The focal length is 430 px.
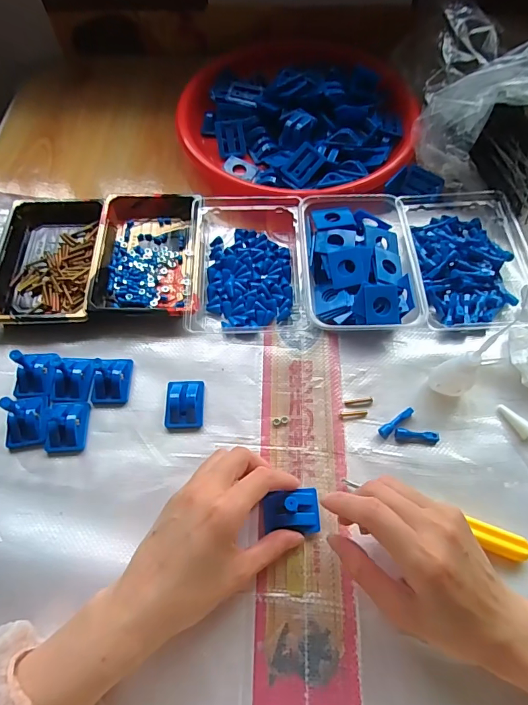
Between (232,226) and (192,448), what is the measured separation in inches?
10.39

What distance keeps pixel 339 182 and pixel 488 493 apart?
13.85 inches

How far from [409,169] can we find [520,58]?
0.150 m

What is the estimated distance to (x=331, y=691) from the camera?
0.963ft

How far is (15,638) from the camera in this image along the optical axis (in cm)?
27.9

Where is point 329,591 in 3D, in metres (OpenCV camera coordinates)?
(0.050, 0.181, 0.323)

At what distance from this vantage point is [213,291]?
1.469 ft

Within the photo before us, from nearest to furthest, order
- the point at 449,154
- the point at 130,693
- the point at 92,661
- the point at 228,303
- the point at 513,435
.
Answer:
1. the point at 92,661
2. the point at 130,693
3. the point at 513,435
4. the point at 228,303
5. the point at 449,154

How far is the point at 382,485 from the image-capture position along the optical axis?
30.0 centimetres

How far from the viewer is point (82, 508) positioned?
35.2cm

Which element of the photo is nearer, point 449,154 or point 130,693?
point 130,693

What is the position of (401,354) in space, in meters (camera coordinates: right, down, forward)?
(0.135, 0.002, 0.418)

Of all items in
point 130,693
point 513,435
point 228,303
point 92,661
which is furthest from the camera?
point 228,303

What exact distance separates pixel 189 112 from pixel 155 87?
116 mm

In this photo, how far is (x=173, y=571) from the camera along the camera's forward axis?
10.73 inches

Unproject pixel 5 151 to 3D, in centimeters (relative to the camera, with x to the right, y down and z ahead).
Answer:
(-34.1, -26.5, 56.2)

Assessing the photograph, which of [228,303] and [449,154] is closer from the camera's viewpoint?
[228,303]

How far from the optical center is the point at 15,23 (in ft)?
3.689

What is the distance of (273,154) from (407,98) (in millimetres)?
188

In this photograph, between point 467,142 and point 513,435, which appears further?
point 467,142

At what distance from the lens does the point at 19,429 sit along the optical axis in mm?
374

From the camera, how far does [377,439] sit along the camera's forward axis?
378 mm

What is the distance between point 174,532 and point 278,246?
31.5 centimetres
